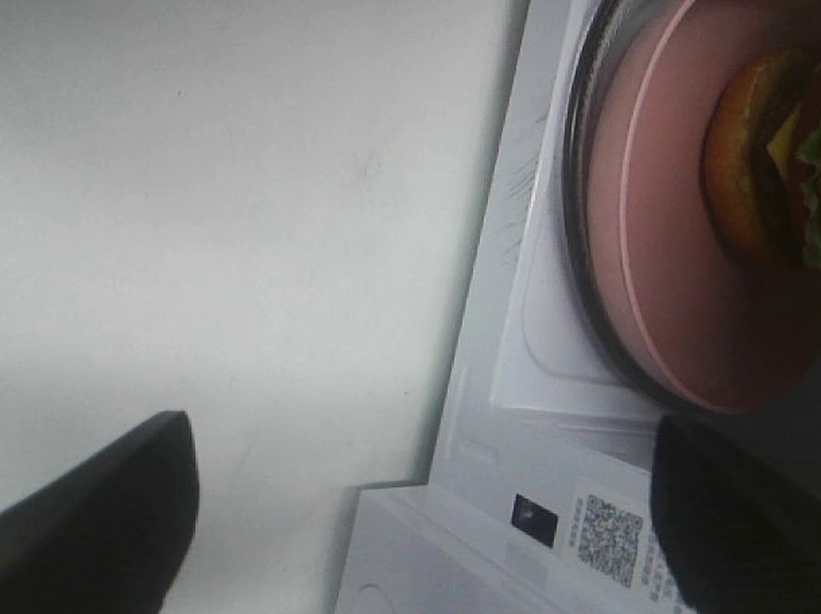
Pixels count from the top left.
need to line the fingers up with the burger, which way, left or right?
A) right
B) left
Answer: A
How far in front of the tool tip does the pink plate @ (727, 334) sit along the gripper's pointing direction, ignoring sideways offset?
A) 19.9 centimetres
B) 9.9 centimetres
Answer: A
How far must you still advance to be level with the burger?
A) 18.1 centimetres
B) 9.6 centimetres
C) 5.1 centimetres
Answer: A
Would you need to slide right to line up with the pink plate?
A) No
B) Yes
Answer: B
